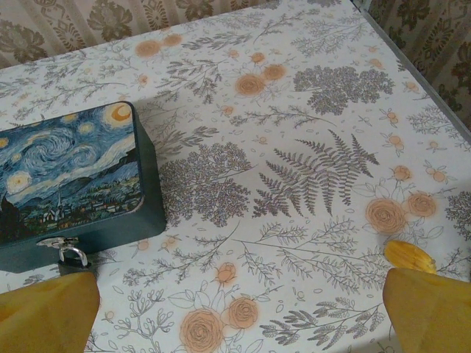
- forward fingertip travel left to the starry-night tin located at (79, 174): 168 mm.
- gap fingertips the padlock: 241 mm.
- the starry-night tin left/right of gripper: Left.
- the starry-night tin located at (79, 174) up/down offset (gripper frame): Down 37 mm.
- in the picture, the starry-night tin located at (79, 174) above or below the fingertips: Above.
